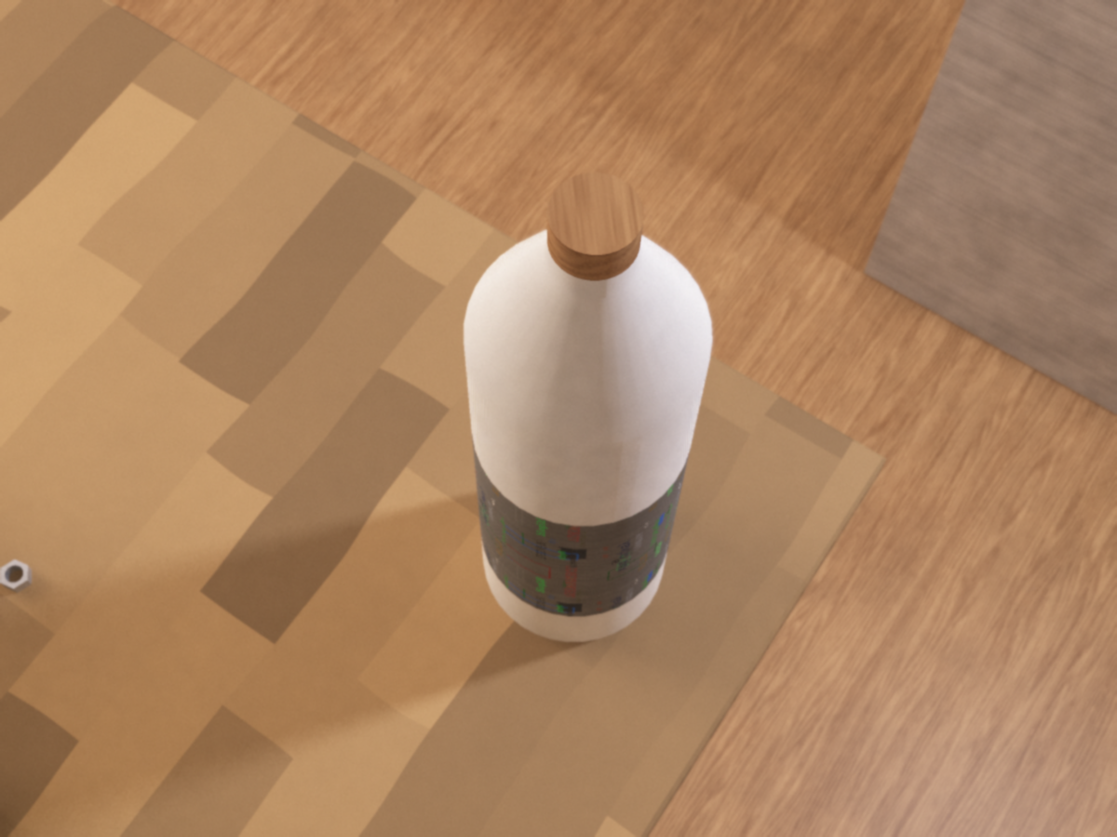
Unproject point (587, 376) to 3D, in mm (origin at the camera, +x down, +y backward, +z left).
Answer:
(-14, -524, -10)

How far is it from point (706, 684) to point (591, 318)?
0.289 m

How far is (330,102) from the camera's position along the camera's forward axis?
6.607ft

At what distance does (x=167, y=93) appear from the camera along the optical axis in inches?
34.74

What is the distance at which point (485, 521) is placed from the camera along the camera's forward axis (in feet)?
2.224

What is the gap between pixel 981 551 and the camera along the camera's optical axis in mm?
1771

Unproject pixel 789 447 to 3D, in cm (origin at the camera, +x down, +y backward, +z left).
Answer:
(1.5, -79.7, -11.6)

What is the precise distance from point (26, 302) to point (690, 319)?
0.430m

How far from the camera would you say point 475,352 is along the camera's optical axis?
1.804 ft

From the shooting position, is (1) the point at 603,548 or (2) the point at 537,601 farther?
(2) the point at 537,601

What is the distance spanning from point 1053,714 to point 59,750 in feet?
4.068

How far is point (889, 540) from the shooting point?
1.775m

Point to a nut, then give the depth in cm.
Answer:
[9, 570], 76.0 cm

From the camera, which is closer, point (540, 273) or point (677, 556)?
point (540, 273)

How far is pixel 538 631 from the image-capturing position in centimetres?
74.8

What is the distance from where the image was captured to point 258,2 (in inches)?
81.86

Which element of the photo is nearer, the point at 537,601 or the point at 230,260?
the point at 537,601

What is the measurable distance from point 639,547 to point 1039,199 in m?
1.104
